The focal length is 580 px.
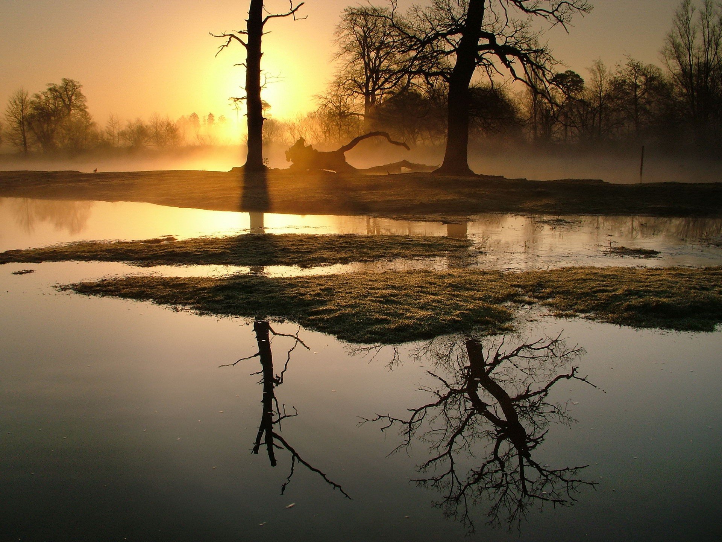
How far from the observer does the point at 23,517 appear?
102 inches

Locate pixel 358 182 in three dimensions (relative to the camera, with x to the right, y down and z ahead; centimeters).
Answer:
(-7, -309, 2017)

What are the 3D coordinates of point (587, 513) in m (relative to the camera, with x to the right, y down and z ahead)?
(1.01, 1.08, 2.57)

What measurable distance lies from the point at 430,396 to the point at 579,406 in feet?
3.01

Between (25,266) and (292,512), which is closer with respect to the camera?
(292,512)

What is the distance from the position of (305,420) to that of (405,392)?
2.41 ft

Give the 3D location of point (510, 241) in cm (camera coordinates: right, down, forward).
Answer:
(252, -50, 977)

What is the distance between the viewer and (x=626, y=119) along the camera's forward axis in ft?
156

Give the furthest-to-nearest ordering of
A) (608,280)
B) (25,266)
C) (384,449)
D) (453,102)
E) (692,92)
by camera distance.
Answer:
(692,92)
(453,102)
(25,266)
(608,280)
(384,449)

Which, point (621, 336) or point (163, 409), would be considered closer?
point (163, 409)

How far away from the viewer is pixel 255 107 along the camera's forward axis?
81.7 feet

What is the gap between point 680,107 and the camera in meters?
41.9

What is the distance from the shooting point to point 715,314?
531 cm

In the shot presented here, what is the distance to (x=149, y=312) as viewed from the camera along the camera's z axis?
226 inches

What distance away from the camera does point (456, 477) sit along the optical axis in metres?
2.89

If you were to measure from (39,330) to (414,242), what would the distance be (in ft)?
19.4

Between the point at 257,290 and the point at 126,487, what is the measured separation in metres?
3.69

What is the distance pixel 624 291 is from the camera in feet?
19.5

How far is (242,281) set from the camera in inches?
267

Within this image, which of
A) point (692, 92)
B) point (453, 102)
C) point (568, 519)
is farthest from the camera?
point (692, 92)

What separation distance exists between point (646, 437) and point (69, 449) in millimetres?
3151

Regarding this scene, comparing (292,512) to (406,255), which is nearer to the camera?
(292,512)

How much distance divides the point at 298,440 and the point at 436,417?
84 cm
